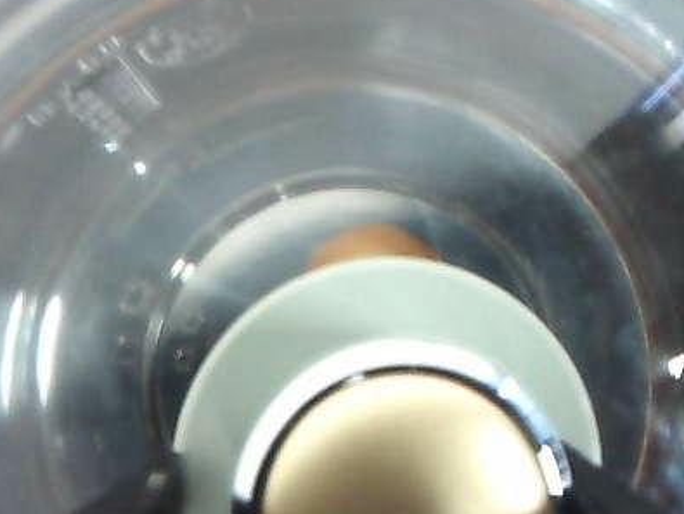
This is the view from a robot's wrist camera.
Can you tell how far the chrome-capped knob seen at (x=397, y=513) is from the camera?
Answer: Somewhere near 4.1 in.
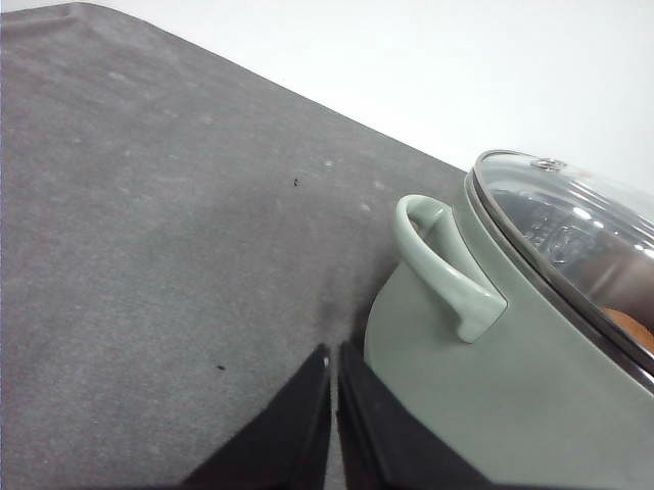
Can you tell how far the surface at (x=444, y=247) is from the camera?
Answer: Somewhere near 8.6 in.
